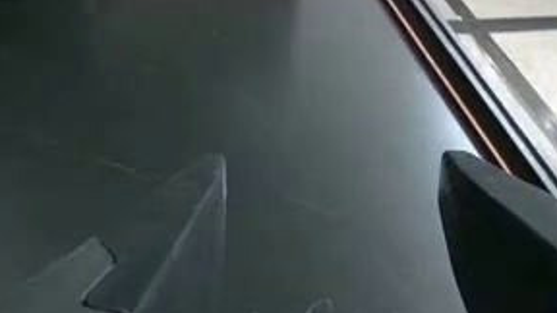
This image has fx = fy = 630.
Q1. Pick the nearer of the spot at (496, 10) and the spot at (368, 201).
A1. the spot at (368, 201)

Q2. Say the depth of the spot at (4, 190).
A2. approximately 34.0 cm

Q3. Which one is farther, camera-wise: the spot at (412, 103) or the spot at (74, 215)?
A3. the spot at (412, 103)

